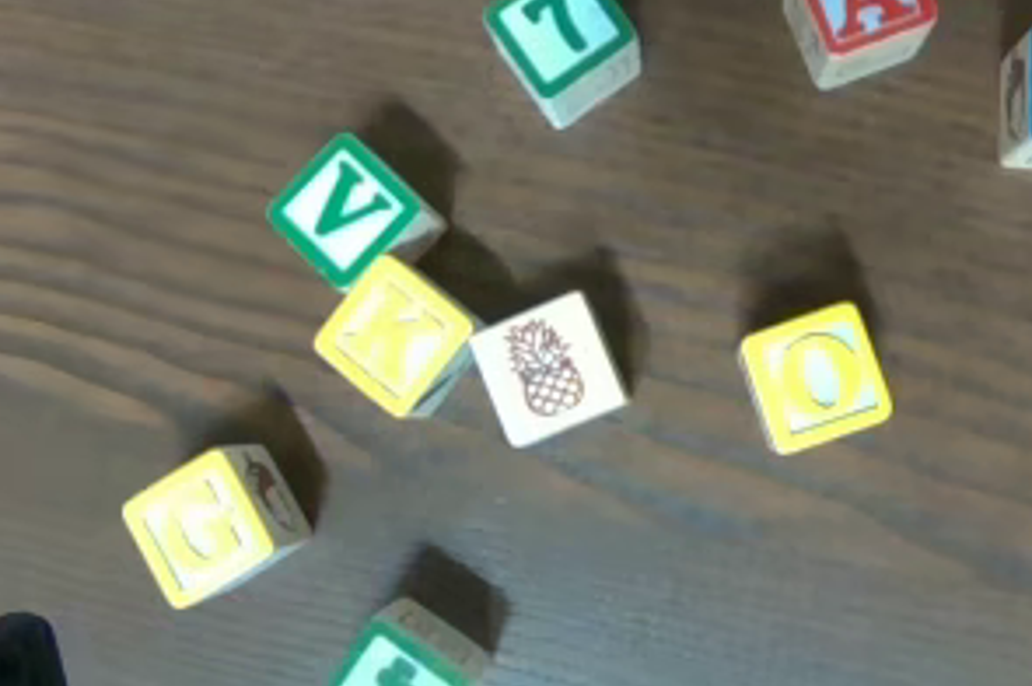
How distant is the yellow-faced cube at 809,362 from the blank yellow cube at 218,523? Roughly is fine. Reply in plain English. Measured point to point, the blank yellow cube at 218,523 and the yellow-faced cube at 809,362 are 15 centimeters apart.
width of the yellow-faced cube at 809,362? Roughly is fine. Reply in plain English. The width across the yellow-faced cube at 809,362 works out to 3 centimeters.
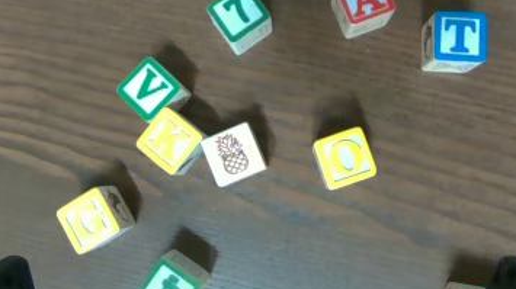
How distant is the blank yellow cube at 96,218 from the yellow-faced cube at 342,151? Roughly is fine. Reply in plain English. Measured point to point, the yellow-faced cube at 342,151 and the blank yellow cube at 96,218 are 15 centimeters apart.
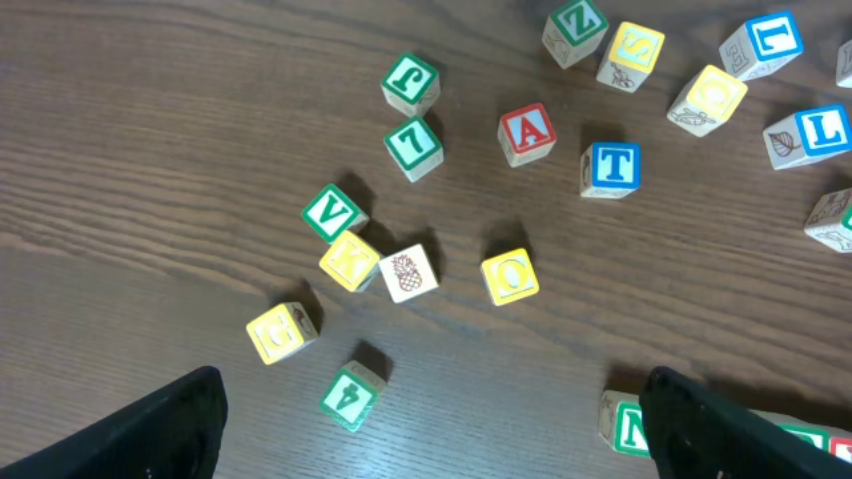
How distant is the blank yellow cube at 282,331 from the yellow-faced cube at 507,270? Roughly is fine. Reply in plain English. Measured point to point, the yellow-faced cube at 507,270 and the blank yellow cube at 282,331 are 15 centimeters apart.
